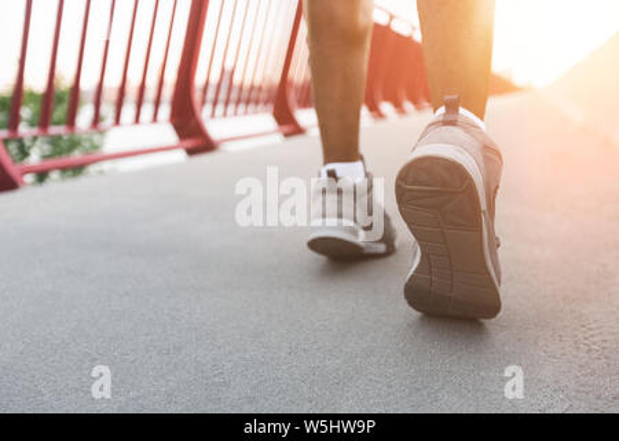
[request] Give the depth of the shoe outsole at column 447, row 240 relative to the camera.
Options: 42 inches | 62 inches
[reply] 42 inches
